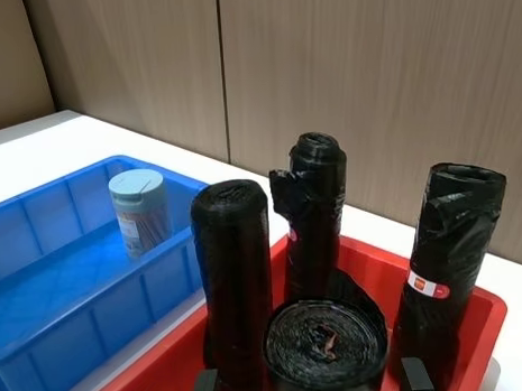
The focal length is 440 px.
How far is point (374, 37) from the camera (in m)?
0.43
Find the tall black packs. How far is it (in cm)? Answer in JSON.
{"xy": [237, 289], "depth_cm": 24.6}
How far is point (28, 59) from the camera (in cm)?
71.3
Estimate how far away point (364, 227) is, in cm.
51.5
